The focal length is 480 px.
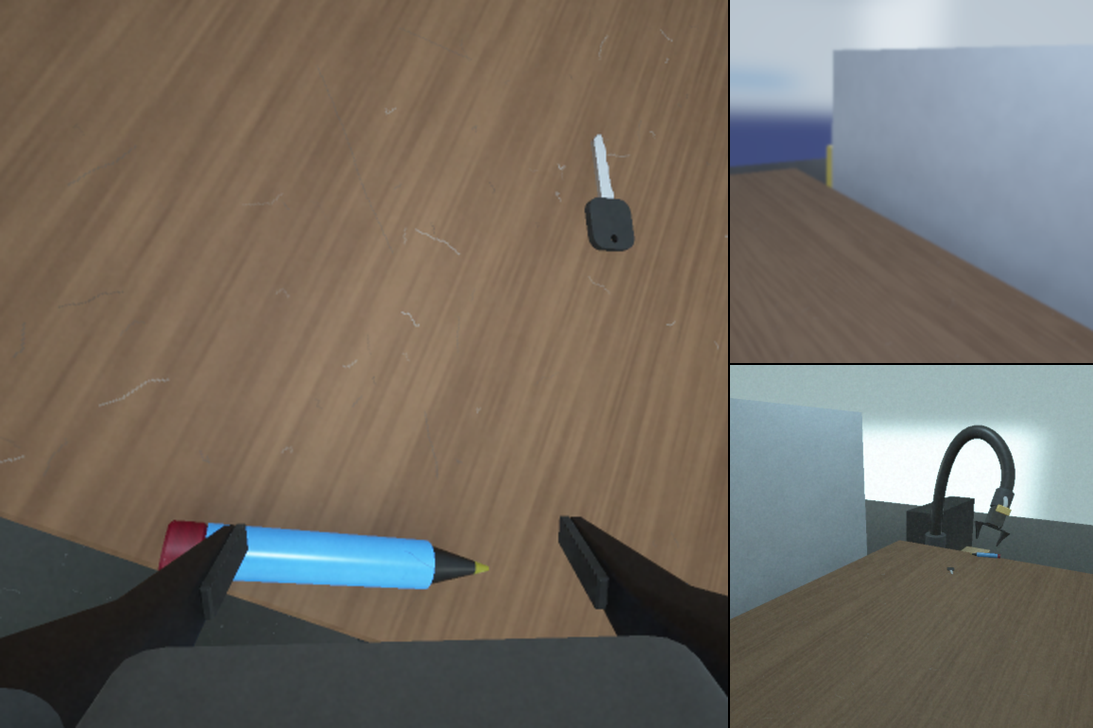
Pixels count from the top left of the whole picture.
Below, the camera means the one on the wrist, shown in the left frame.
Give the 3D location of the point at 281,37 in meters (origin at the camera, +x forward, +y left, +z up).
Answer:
(0.185, 0.030, 0.122)

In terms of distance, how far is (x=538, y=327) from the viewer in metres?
0.20

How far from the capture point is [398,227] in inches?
7.40

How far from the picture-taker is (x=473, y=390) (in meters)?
0.19

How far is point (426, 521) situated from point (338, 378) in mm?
62

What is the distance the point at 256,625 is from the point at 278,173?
2.923 feet

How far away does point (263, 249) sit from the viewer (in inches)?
6.79

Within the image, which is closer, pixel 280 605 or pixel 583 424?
pixel 280 605

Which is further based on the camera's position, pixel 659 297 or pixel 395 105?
pixel 659 297

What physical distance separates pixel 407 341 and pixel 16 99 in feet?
0.48

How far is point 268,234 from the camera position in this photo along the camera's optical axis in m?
0.17

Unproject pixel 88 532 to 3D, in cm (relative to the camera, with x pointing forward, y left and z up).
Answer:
(14.8, 8.0, -4.9)

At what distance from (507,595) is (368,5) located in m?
0.24

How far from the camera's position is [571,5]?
0.23 meters

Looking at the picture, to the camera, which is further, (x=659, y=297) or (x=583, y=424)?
(x=659, y=297)

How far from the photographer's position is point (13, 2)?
16.1 cm

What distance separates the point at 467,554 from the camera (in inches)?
7.03
